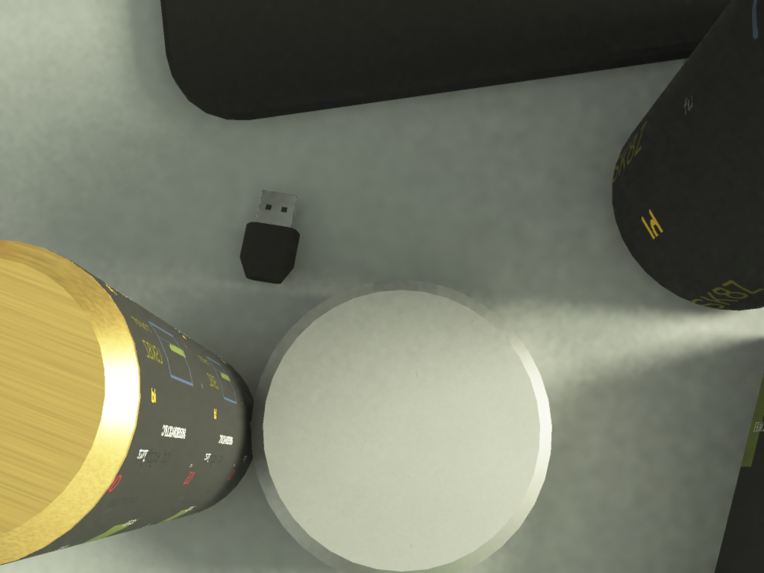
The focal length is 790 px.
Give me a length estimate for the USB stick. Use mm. approximately 31 mm
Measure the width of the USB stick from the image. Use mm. approximately 18 mm
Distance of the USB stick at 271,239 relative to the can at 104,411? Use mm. approximately 139 mm
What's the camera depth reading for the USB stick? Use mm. approximately 258 mm
